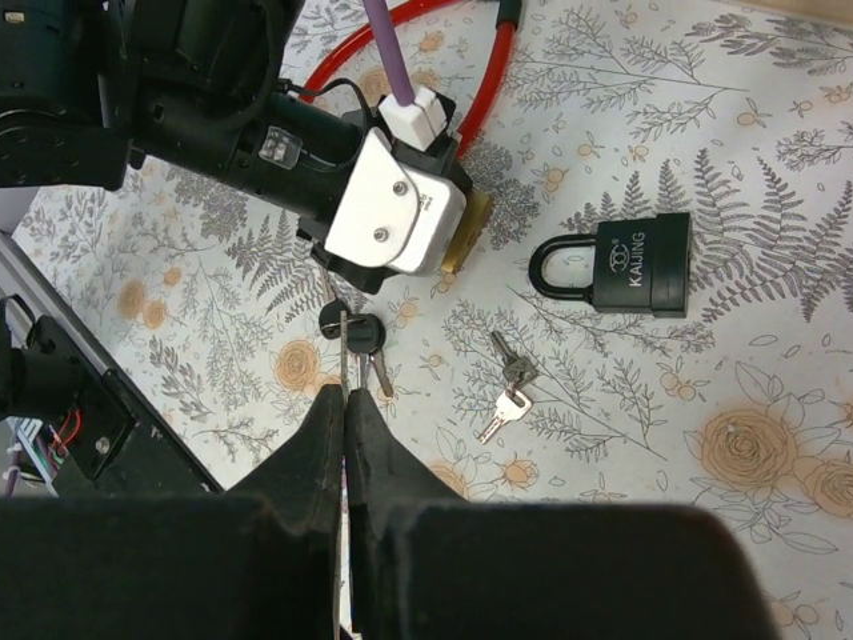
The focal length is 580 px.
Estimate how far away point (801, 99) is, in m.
0.320
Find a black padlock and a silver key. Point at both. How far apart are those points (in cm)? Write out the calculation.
Black padlock: at (641, 260), depth: about 31.5 cm
Silver key: at (512, 403), depth: about 35.6 cm
Gap in the image plane: about 10.3 cm
Depth gap = 35.6 - 31.5 = 4.1 cm
Straight-line distance = sqrt(gap in the image plane^2 + depth gap^2) = sqrt(10.3^2 + 4.1^2) = 11.1 cm
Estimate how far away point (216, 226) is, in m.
0.527
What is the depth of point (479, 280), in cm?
38.9
